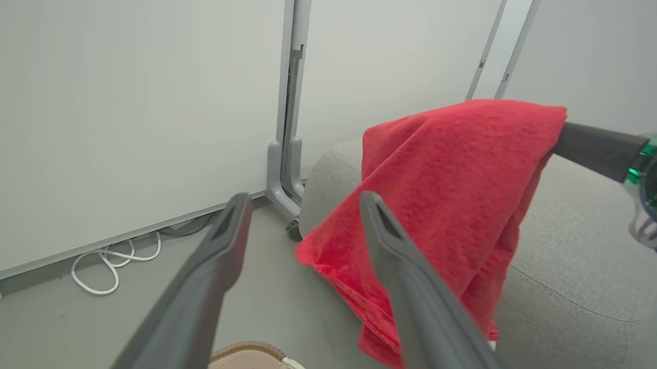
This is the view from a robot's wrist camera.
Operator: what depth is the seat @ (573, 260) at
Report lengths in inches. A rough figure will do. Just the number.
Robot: 14
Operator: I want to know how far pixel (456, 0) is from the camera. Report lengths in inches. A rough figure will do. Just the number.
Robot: 42
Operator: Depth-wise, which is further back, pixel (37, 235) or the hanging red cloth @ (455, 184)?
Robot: pixel (37, 235)
